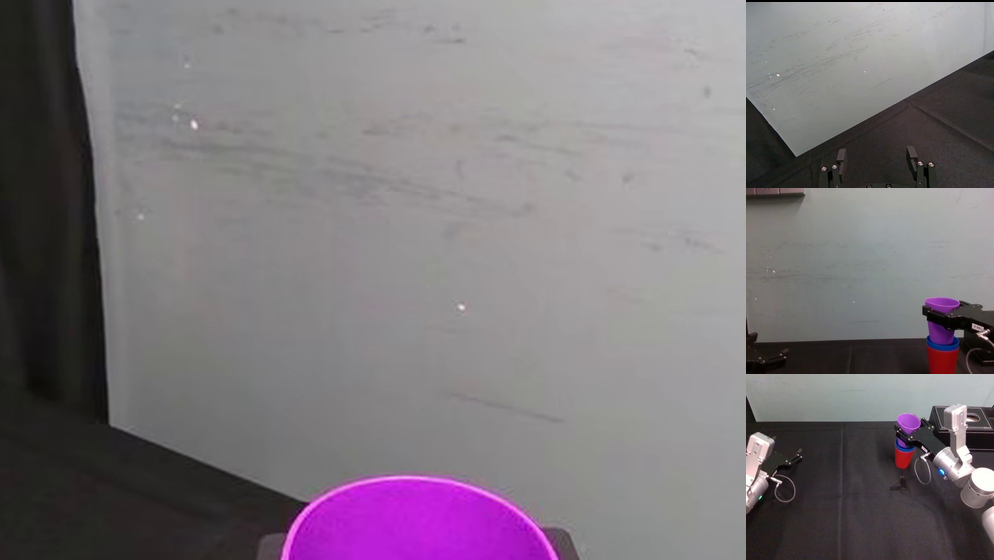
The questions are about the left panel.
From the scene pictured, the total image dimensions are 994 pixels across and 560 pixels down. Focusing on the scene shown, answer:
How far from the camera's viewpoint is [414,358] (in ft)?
2.435

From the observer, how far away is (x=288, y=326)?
2.658 ft

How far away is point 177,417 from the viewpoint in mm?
928

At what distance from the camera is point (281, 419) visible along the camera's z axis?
84.6 cm

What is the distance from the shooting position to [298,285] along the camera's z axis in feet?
2.595

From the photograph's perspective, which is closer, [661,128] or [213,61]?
[661,128]

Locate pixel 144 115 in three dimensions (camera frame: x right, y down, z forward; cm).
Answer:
(-25.0, -17.9, 84.2)

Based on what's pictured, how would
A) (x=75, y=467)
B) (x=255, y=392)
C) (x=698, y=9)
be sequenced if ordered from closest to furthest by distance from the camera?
(x=75, y=467) < (x=698, y=9) < (x=255, y=392)

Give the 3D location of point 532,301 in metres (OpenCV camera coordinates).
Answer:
(0.139, 0.019, 0.671)

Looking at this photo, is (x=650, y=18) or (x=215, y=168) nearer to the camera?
(x=650, y=18)

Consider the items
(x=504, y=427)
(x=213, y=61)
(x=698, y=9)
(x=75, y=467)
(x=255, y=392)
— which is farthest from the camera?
(x=255, y=392)

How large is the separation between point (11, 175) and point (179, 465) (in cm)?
48.4

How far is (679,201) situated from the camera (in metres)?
0.595

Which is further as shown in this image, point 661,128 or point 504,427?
point 504,427

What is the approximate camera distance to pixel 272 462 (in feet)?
2.854

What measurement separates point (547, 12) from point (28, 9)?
1.732 ft

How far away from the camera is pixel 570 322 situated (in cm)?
65.8

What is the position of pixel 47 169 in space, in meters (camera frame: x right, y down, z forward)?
(-0.356, -0.120, 0.837)

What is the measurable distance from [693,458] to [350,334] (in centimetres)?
33.8

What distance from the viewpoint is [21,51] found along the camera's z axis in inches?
31.54

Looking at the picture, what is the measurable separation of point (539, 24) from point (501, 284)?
21.7 cm

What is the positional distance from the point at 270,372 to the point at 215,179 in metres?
0.217

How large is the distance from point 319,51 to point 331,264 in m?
0.202
